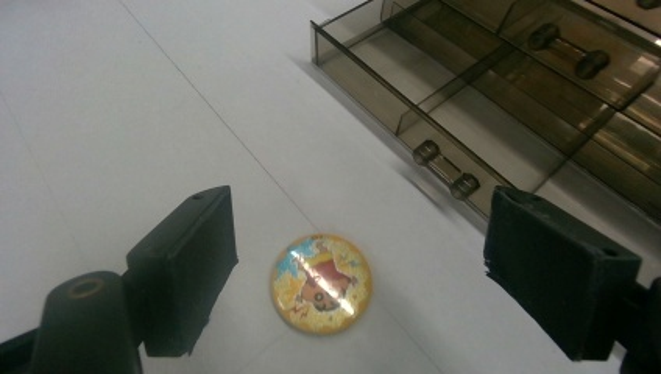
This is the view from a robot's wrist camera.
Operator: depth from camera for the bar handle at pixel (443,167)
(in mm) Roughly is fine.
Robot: 168
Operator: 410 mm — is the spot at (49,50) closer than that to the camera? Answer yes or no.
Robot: yes
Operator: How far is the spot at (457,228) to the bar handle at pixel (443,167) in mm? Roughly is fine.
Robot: 31
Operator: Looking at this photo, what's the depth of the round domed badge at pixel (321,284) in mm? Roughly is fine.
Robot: 146
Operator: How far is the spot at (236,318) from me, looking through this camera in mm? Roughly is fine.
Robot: 144
